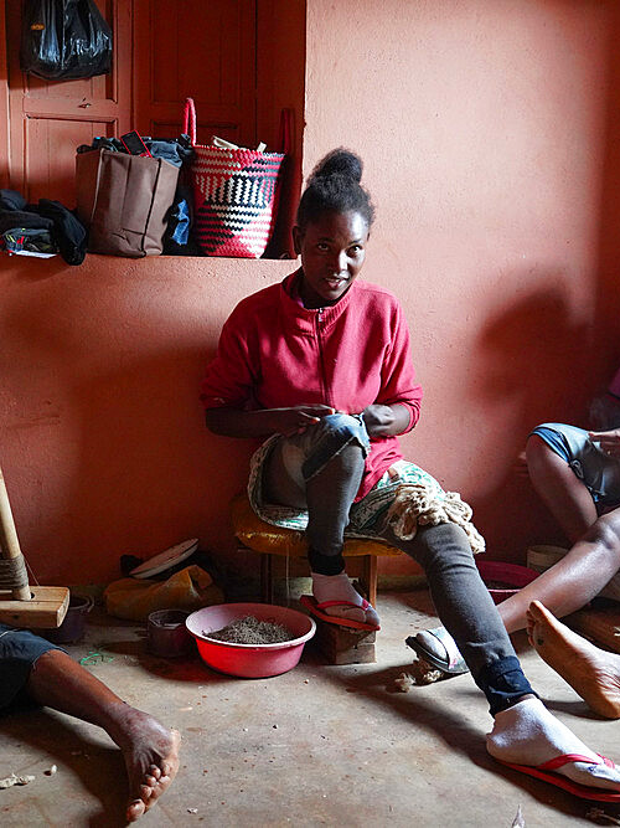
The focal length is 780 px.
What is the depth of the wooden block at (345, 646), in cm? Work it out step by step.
Endpoints: (315, 638), (376, 638)
Real span ≈ 19.2 cm
Span in the image = 376 − 315 = 61 px
Distance from the camera = focal length × real span ÷ span in the image = 780 × 19.2 ÷ 61 = 245.5 cm
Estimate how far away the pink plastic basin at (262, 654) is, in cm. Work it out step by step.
Endpoints: (185, 626), (315, 626)
Real span ≈ 38.8 cm
Span in the image = 315 − 185 = 130 px
Distance from the camera = focal length × real span ÷ span in the image = 780 × 38.8 ÷ 130 = 232.8 cm
